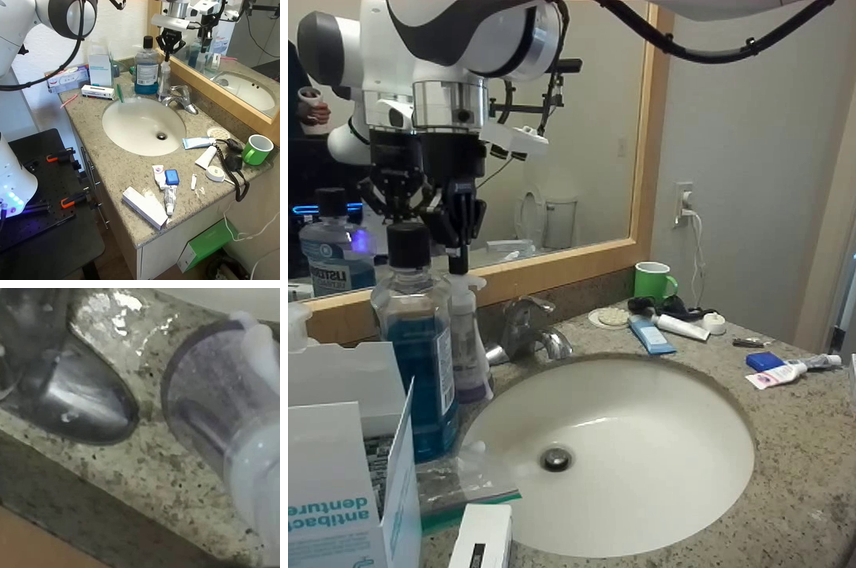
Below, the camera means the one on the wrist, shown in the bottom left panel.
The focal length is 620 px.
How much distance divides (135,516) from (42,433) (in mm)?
70

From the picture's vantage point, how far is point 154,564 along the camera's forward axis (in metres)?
0.31

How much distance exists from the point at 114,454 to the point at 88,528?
0.201 ft

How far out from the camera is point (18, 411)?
0.34 metres

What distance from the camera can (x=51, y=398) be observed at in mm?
329

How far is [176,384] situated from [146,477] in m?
0.06

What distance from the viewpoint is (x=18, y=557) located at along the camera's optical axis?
0.798 feet

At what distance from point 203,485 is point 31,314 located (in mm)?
144

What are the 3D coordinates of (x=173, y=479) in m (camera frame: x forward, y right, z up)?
(0.356, 0.020, -0.030)

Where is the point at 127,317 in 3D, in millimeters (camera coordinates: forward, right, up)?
(333, -6, 59)

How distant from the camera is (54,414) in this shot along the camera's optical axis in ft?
1.09

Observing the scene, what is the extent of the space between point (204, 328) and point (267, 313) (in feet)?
0.13

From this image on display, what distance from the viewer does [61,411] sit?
332mm

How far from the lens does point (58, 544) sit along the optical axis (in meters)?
0.27

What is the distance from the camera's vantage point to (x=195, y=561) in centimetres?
34.8

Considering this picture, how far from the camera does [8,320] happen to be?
0.807 ft

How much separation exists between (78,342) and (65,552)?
0.386 feet

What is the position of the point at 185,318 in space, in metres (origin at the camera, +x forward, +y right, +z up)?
(0.332, 0.025, 0.059)
